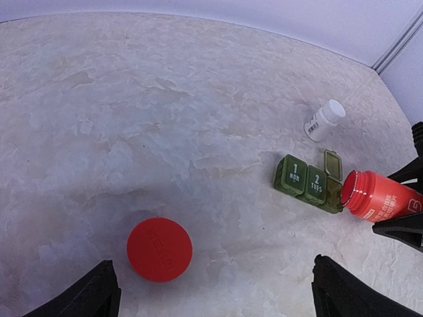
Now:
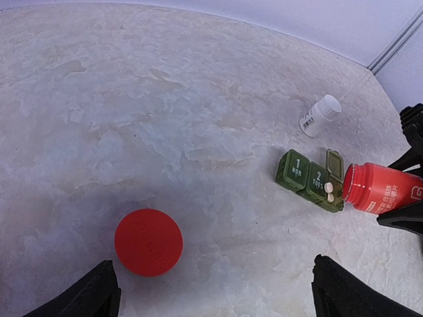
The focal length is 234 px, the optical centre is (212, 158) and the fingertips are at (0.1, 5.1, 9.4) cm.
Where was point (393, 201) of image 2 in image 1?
[391, 211]
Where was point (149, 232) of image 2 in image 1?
[160, 240]
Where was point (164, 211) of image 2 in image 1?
[174, 219]
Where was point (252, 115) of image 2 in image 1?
[258, 122]
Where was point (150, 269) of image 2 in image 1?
[161, 275]
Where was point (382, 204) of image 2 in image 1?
[380, 212]
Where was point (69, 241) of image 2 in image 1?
[82, 250]
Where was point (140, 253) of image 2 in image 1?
[152, 260]
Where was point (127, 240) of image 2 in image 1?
[140, 248]
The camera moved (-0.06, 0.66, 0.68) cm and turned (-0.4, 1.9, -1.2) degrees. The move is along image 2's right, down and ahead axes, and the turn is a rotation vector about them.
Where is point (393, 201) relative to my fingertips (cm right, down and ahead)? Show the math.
In image 1: (391, 211)
Lens distortion: too large to triangulate
Depth ~ 17.9 cm
Right of the camera ~ 17.8 cm
Down from the camera ~ 4.2 cm
Offset = (right, down, depth) - fingertips = (17.8, 4.2, 17.9) - (0.1, 5.1, 9.4) = (17.7, -0.9, 8.5) cm
Between the fingers? no
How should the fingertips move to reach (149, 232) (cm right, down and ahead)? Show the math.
In image 1: (160, 240)
Lens distortion: small
Without the rotation = (160, 240) rotated by (0.4, -1.9, 1.2) degrees = (150, 238)
Disparity in y = 238 - 232 = 6 px, too small to triangulate
Depth ~ 16.2 cm
Right of the camera ~ -4.6 cm
Down from the camera ~ 5.4 cm
Offset = (right, down, depth) - fingertips = (-4.6, 5.4, 16.2) - (0.1, 5.1, 9.4) = (-4.7, 0.3, 6.8) cm
Between the fingers? no
